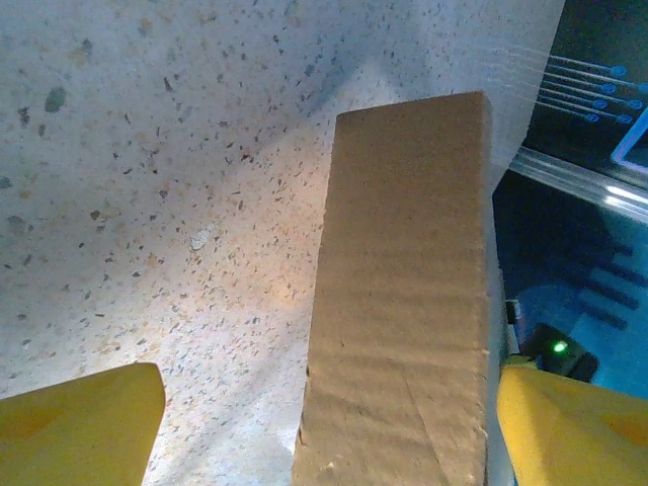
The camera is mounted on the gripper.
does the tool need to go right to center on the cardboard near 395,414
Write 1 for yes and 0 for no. 1
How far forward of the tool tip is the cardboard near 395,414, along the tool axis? 8 mm ahead.
